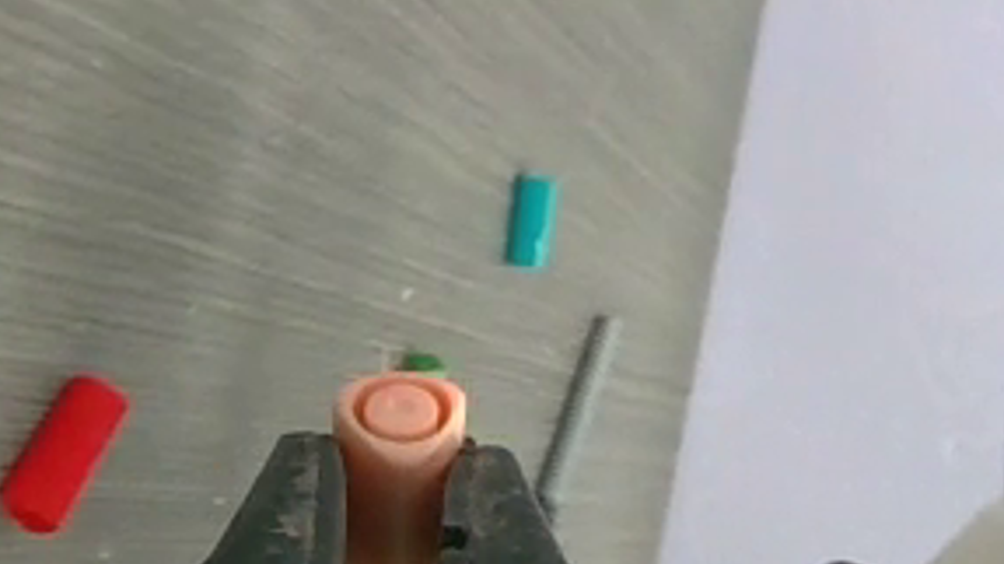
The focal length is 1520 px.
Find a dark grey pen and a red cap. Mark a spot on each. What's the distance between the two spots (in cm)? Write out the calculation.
Dark grey pen: pixel (578, 404), depth ≈ 58.7 cm
Red cap: pixel (61, 453), depth ≈ 28.7 cm
Gap across the image ≈ 13.2 cm
Depth gap = 58.7 - 28.7 = 30.0 cm
Total distance = √(gap across the image² + depth gap²) = √(13.2² + 30.0²) = 32.8 cm
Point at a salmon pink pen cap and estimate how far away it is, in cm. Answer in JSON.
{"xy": [397, 471], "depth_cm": 13.0}
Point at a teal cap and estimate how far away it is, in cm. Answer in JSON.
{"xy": [533, 222], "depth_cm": 50.2}
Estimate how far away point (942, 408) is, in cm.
75.5
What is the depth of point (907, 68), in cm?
78.6
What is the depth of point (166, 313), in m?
0.324
